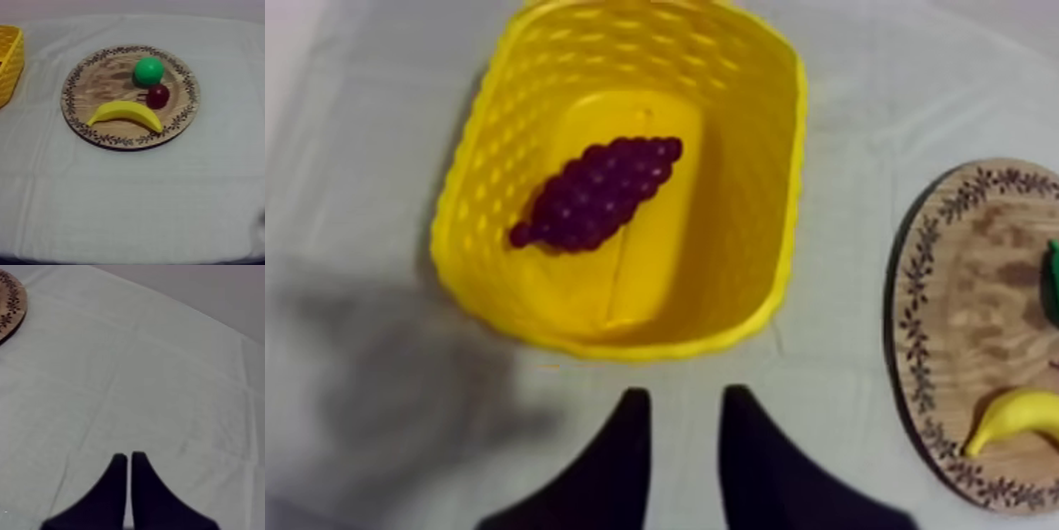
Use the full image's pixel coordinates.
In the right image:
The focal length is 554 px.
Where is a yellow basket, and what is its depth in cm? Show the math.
Position in the image: (770, 185)
Opposite edges: (453, 161), (798, 193)
Size in pixels = √((798 − 453)² + (193 − 161)²) = 346 px
Real size ≈ 19.7 cm
Depth = focal length × real size ÷ size in pixels = 554 × 19.7 ÷ 346 = 31.5 cm
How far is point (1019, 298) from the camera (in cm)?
42.8
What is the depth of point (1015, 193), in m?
0.444
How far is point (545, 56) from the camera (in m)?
0.367
